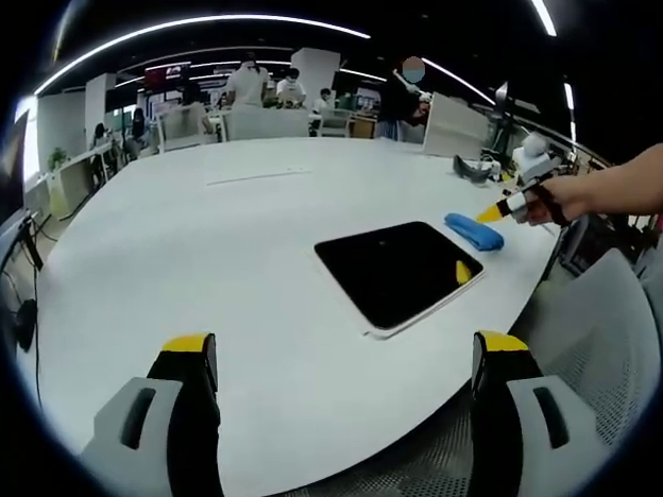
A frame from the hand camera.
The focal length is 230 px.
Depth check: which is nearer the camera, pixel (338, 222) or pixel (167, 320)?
Pixel (167, 320)

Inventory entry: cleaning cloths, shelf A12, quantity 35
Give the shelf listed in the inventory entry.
shelf A12

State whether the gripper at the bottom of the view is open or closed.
it is open

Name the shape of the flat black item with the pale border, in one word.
rectangle

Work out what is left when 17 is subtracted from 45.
28

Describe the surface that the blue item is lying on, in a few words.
a large white table

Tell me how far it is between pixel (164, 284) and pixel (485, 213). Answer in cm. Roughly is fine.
Approximately 52 centimetres

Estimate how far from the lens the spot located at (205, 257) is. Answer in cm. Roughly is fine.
Approximately 29 centimetres

